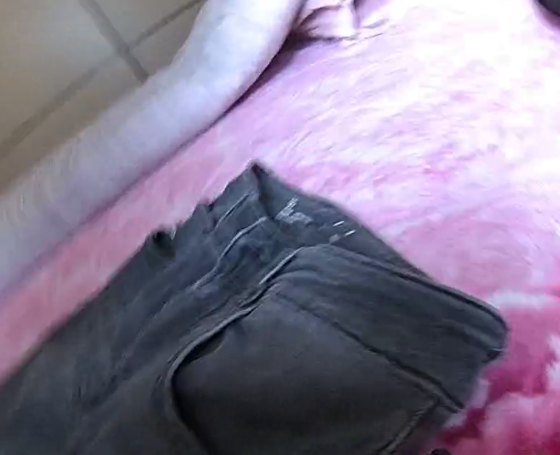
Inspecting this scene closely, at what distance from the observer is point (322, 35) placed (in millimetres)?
790

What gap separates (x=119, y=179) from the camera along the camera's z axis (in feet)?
2.614

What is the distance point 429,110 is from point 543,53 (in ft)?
0.354

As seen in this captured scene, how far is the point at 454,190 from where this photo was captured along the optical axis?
0.294 metres

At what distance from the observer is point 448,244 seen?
0.850 ft

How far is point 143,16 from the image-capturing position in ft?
5.836

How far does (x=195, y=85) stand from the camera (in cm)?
79.4

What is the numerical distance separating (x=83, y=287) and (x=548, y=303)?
0.488 m

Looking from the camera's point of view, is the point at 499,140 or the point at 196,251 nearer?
the point at 499,140

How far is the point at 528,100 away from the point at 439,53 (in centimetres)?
18.1

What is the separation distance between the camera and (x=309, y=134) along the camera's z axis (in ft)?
1.632

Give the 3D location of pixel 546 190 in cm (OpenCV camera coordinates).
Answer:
(13.5, -2.3, 24.9)

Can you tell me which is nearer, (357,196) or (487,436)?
(487,436)

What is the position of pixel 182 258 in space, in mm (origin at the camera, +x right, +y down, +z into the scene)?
(-79, 24, 424)

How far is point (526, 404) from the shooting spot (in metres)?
0.165

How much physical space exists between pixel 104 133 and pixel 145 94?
0.088 meters

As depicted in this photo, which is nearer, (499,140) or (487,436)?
(487,436)

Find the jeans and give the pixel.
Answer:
(316, 352)
